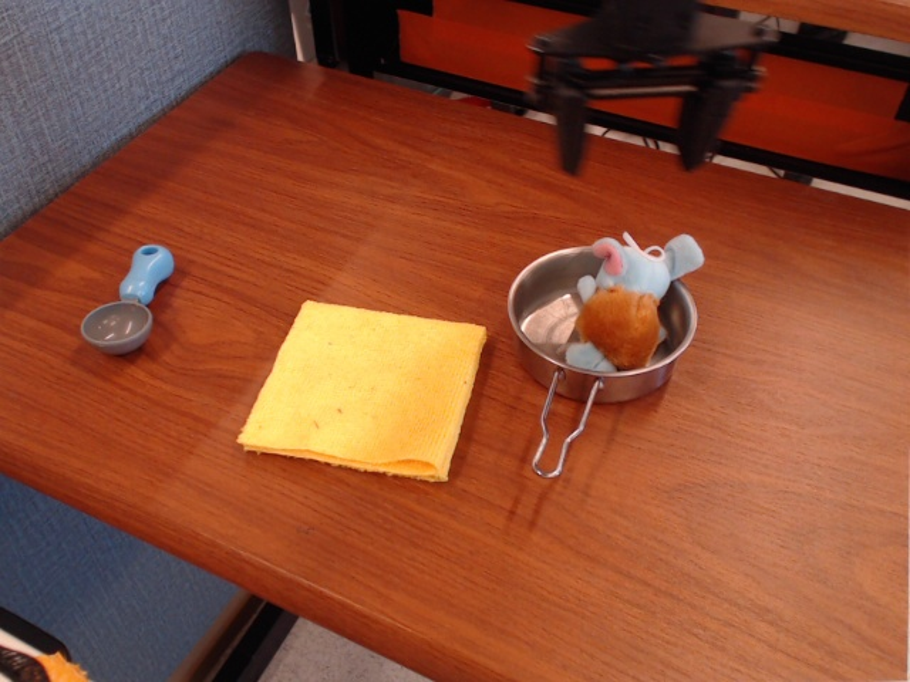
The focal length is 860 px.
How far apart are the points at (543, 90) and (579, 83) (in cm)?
1.6
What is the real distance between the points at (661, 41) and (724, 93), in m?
0.040
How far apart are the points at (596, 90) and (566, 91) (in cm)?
1.8
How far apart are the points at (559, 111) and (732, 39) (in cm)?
7.8
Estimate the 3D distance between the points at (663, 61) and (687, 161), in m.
0.064
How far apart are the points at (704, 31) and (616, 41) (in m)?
0.039
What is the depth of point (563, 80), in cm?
37.3
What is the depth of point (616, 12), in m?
0.363
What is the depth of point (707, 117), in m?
0.385
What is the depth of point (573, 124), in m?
0.384
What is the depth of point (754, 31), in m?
0.367
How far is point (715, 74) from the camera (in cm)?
37.6
